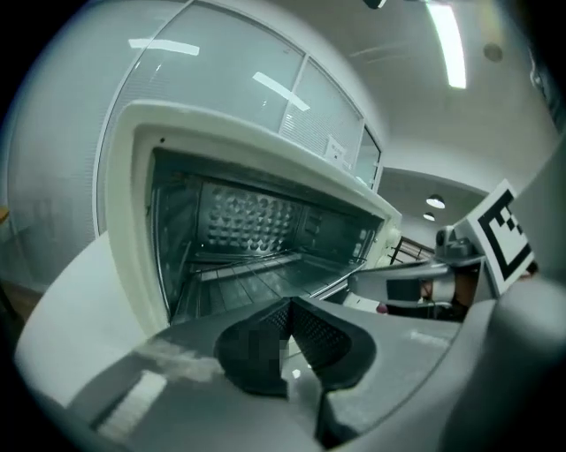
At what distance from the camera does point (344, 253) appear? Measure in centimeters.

27.9 cm

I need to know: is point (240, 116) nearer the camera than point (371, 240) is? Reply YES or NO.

NO

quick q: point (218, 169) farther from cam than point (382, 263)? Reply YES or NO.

NO

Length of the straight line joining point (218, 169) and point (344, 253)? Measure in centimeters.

27.9 cm

